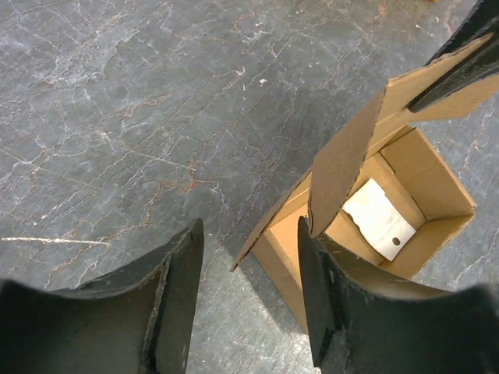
### What side-to-side motion aligns the claw with the paper box near (x=404, y=167), in m?
Right: 0.153 m

### What is the depth gap between the gripper fingertips and the paper box near (x=404, y=167), along the approach direction only, in m?
0.130 m

